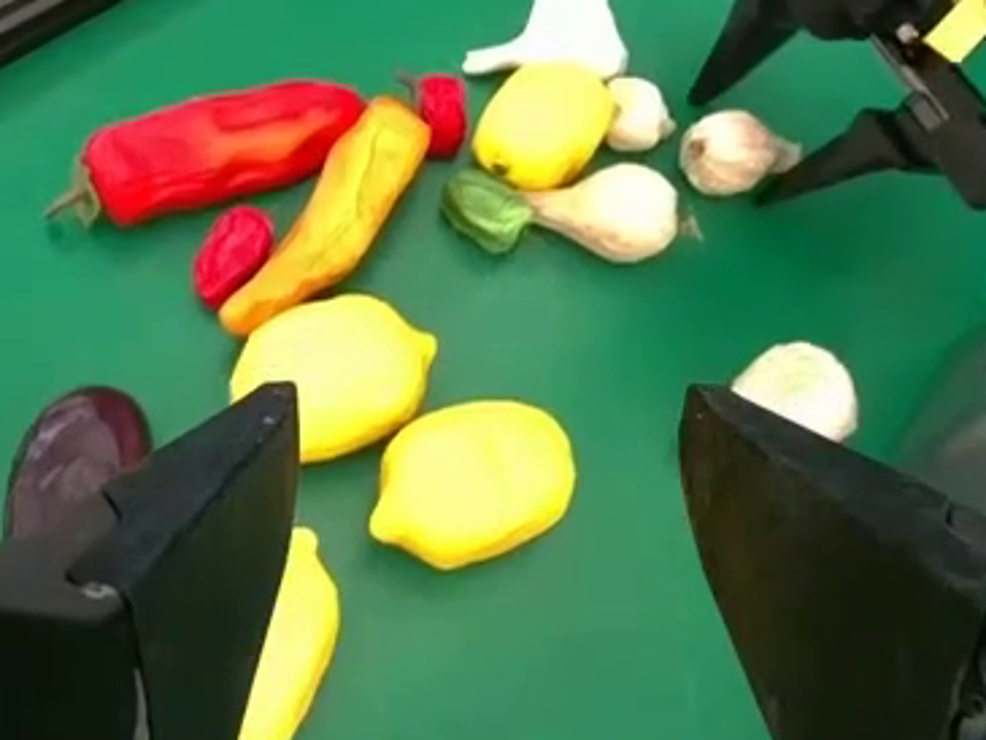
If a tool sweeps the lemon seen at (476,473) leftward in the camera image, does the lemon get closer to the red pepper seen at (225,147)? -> yes
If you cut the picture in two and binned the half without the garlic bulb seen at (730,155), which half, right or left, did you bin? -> left
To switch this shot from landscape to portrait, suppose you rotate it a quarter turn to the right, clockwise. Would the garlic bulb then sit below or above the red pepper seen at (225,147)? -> below
